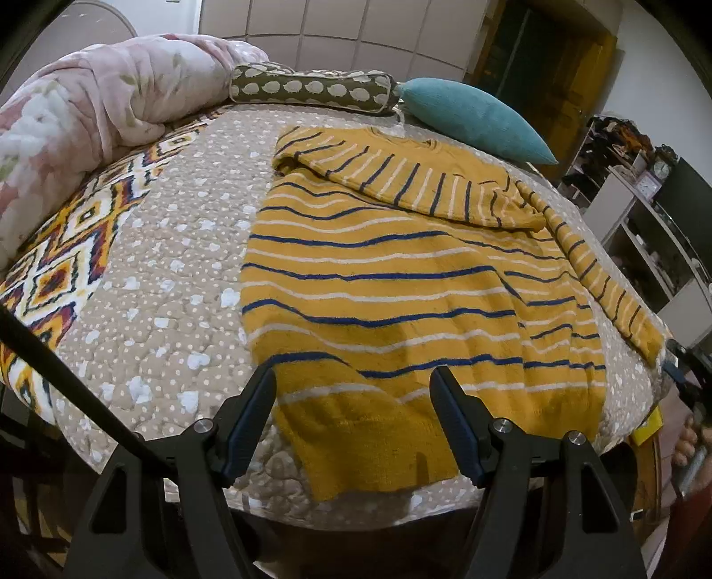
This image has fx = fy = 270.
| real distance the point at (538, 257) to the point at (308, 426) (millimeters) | 327 |
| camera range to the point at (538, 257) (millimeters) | 291 |
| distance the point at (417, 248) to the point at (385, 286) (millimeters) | 50 |
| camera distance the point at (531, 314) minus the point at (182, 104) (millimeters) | -154 |
